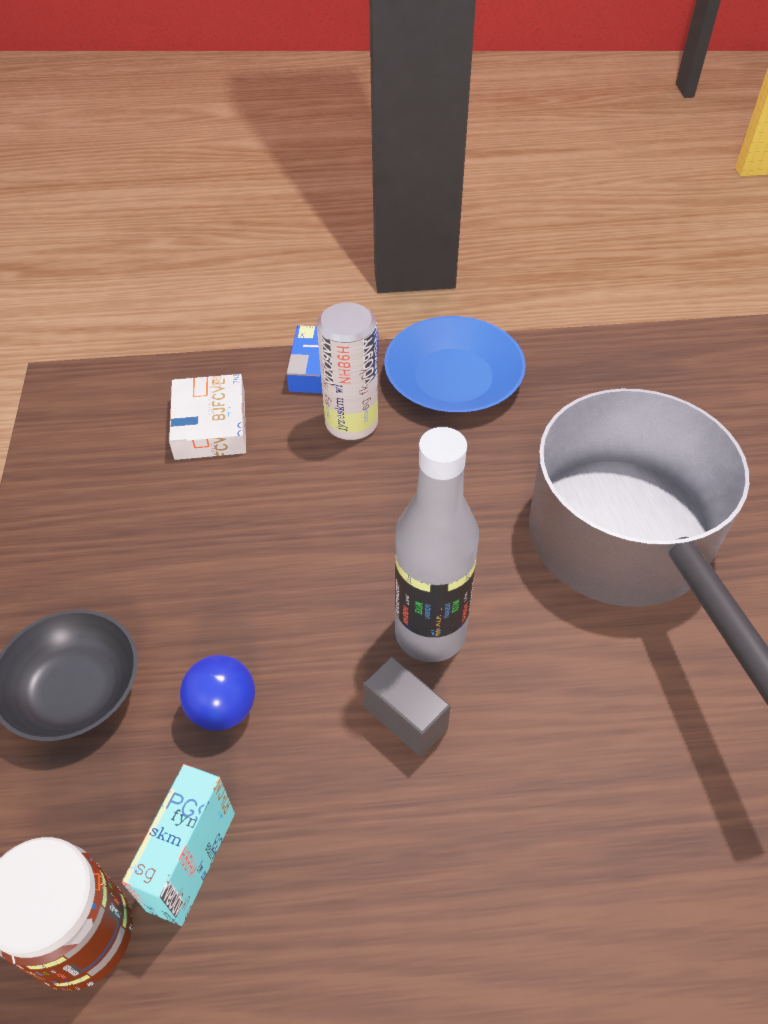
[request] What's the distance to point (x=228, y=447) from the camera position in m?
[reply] 0.855 metres
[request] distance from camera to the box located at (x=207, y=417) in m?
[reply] 0.858 metres
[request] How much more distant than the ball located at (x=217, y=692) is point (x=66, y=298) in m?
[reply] 1.507 metres
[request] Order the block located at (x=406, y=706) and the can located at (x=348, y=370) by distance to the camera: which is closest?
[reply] the block
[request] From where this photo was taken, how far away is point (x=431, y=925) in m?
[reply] 0.600 metres
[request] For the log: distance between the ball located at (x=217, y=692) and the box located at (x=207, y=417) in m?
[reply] 0.311 metres
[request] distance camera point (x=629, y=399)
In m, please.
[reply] 0.788 metres
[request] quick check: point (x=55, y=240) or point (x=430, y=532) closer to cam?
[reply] point (x=430, y=532)
